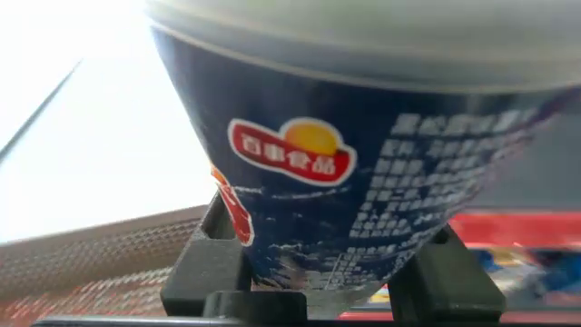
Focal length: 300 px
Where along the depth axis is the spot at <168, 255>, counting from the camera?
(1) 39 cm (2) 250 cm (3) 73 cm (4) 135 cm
1
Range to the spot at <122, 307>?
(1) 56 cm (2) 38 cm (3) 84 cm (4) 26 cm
2
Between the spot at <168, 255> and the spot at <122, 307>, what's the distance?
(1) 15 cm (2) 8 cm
2
